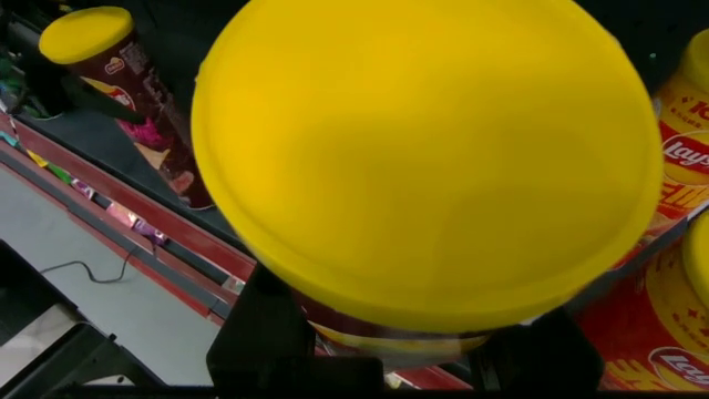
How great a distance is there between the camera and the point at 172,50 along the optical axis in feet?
2.126

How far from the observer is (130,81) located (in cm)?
28.8

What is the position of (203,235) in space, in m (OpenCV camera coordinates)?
(-0.170, 0.039, 0.415)

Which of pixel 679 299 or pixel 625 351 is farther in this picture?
pixel 625 351

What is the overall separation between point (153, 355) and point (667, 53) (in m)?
1.415

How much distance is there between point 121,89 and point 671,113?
15.05 inches

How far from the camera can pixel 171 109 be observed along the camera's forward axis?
1.073ft

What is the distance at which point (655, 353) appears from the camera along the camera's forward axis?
0.539 ft

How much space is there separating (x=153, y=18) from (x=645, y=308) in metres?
0.825

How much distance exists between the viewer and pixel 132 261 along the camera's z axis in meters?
1.347

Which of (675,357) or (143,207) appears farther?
(143,207)

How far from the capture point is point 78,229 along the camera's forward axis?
1478 mm

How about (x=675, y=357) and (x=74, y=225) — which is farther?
(x=74, y=225)

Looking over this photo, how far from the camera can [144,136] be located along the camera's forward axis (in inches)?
12.81

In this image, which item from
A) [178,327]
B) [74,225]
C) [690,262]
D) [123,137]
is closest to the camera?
[690,262]

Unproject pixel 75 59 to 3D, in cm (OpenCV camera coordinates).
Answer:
(-19.7, -10.0, 25.9)

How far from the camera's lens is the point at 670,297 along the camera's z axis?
0.496 feet

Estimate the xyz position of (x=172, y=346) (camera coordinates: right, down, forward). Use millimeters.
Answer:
(-590, 474, 1191)

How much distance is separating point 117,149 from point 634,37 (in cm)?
61.2

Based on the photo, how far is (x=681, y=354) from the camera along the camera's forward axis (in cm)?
15.1

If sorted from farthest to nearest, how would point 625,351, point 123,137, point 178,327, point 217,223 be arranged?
point 178,327, point 123,137, point 217,223, point 625,351

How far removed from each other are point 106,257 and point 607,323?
5.318 ft
